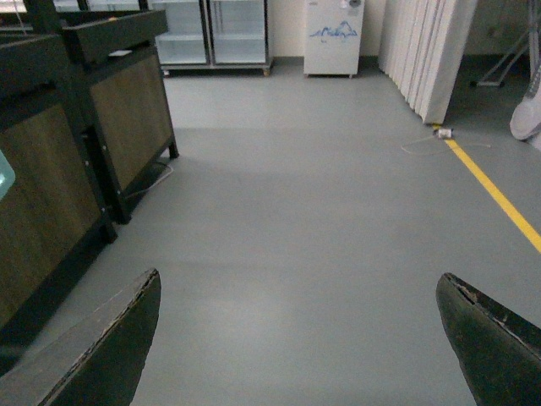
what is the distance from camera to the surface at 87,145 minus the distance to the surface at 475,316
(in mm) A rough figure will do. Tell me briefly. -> by 1066 mm
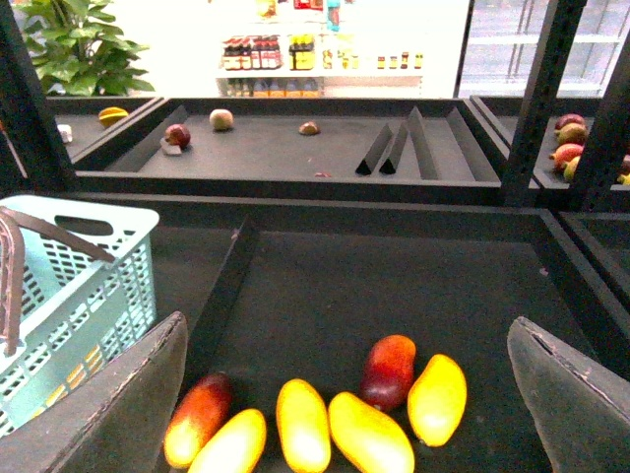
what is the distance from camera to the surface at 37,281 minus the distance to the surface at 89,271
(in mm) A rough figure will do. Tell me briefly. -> by 177 mm
